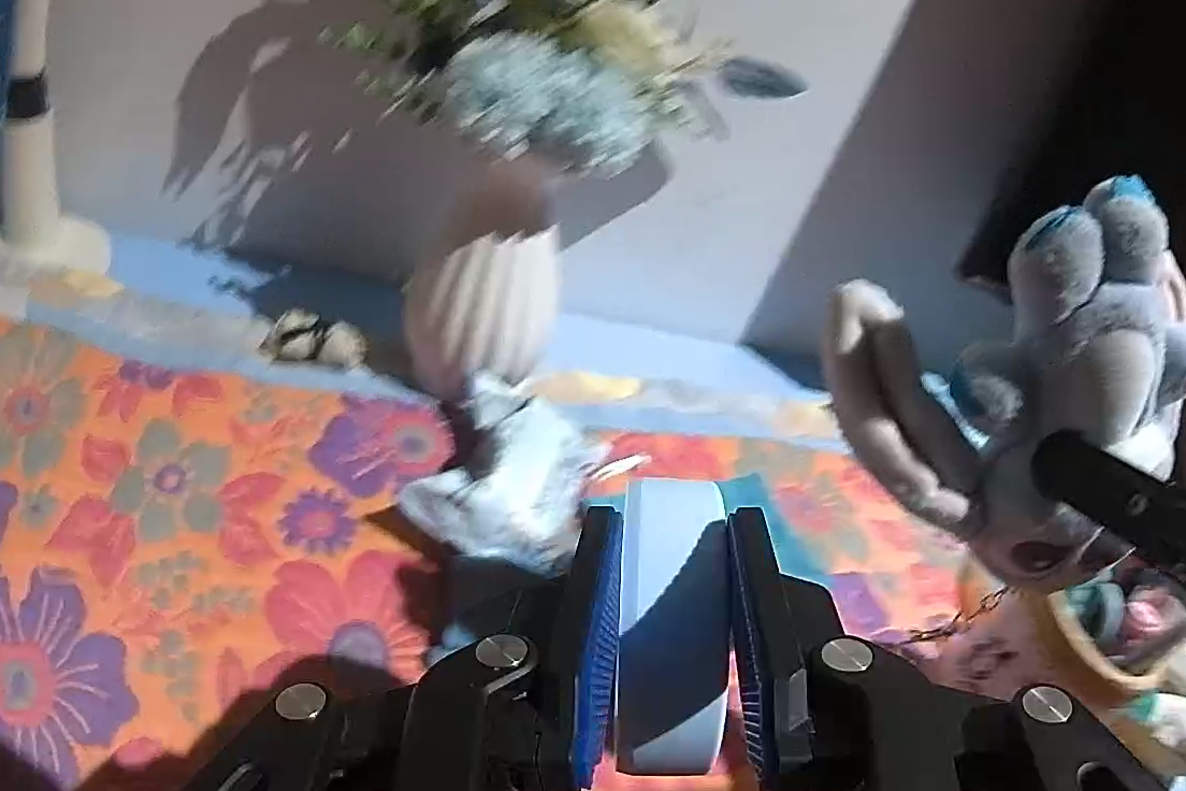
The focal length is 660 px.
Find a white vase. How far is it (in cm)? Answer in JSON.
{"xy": [483, 296], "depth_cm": 34.5}
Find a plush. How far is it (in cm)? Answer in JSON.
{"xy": [1104, 354], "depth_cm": 14.2}
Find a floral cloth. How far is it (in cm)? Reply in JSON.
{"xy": [179, 523], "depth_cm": 24.1}
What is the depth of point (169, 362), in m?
0.31
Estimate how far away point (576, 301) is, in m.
0.53
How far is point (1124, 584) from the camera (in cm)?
25.0
